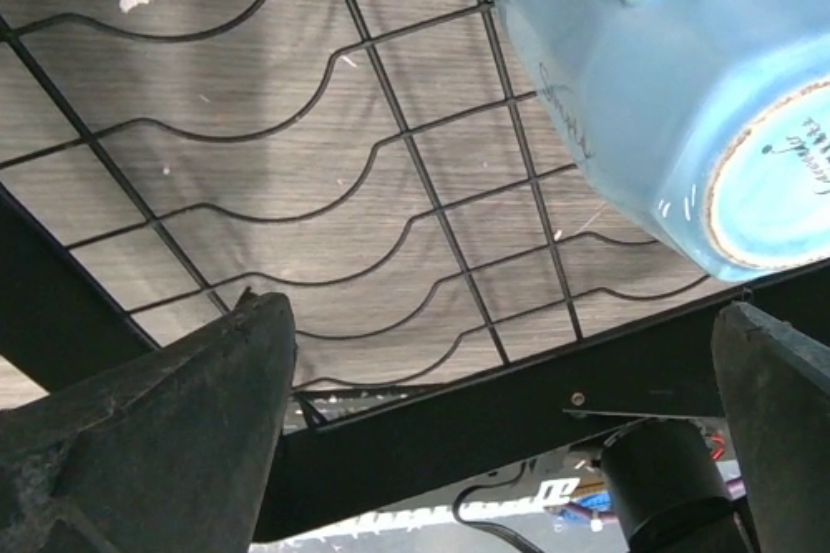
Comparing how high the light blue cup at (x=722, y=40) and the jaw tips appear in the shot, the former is higher.
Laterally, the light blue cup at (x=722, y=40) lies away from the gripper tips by 4.0 centimeters to the right.
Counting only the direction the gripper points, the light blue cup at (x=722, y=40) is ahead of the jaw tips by 2.3 centimeters.
